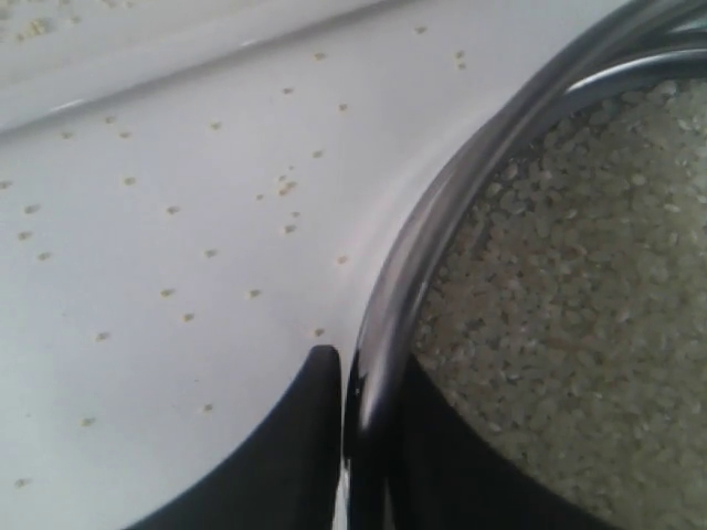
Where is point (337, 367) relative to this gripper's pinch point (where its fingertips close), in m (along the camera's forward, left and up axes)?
(-0.016, 0.004, 0.008)

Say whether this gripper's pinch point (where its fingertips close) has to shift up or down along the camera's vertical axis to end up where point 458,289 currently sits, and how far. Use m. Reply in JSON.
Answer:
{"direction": "up", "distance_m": 0.020}

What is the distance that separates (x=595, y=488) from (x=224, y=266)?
0.10m

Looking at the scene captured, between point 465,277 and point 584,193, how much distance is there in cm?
3.6

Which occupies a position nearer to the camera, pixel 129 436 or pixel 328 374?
pixel 328 374

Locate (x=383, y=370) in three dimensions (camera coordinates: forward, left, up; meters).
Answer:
(0.100, -0.006, -0.024)

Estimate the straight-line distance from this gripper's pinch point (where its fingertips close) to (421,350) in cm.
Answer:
1.6

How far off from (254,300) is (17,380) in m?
0.06

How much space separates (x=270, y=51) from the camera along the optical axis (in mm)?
129

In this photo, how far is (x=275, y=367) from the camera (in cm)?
13.2

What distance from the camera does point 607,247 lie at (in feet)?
0.43

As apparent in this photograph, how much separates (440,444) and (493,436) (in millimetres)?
55

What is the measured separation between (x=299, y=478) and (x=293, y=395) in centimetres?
2.4

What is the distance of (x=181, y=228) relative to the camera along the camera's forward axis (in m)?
0.13

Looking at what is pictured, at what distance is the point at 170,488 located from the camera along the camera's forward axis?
0.13m

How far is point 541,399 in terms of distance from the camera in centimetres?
12.9

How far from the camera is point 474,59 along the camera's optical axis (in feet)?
0.45

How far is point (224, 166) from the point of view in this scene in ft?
0.43

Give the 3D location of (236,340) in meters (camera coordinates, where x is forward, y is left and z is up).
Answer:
(0.131, 0.028, -0.024)

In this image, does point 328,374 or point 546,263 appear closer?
point 328,374

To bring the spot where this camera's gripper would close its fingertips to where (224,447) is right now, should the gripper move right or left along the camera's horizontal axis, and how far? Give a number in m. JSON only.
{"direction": "left", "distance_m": 0.032}

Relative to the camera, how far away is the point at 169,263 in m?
0.13

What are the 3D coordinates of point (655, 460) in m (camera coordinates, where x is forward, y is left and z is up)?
(0.133, -0.074, -0.054)

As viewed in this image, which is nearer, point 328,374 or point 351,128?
point 328,374

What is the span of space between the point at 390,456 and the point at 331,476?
0.48 inches
